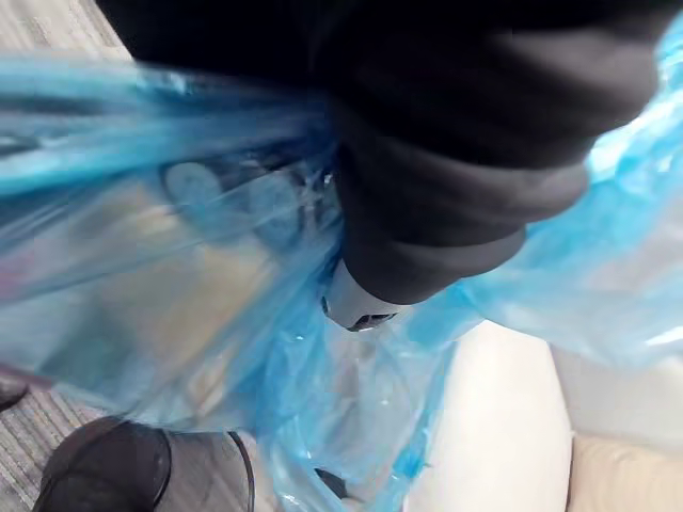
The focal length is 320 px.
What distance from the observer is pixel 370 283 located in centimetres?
7.9

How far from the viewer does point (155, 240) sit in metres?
0.102

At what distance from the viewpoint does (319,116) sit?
74mm

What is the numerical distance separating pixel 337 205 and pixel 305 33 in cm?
4.1

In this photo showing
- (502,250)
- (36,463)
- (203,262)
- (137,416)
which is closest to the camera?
(502,250)

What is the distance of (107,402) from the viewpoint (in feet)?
0.453

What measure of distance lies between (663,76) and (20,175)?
0.150 m

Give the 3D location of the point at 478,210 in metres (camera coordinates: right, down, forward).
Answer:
(0.021, -0.009, 0.053)

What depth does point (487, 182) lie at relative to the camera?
5.1 centimetres

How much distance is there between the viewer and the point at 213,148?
80 mm

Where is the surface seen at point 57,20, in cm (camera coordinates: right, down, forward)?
(-52.7, -44.2, 56.6)

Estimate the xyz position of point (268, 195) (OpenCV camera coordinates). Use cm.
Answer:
(-2.3, -2.0, 9.0)

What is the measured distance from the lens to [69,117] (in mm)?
69

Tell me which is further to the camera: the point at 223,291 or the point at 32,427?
the point at 32,427

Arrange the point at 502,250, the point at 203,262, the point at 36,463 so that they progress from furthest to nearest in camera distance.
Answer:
the point at 36,463, the point at 203,262, the point at 502,250

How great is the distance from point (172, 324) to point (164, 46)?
0.094 meters

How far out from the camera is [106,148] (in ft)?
0.244

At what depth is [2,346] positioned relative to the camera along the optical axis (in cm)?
10.7

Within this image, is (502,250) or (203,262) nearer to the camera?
(502,250)

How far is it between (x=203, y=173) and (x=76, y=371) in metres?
0.098

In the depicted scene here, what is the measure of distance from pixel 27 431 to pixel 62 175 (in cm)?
59.5

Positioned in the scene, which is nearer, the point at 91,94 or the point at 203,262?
the point at 91,94
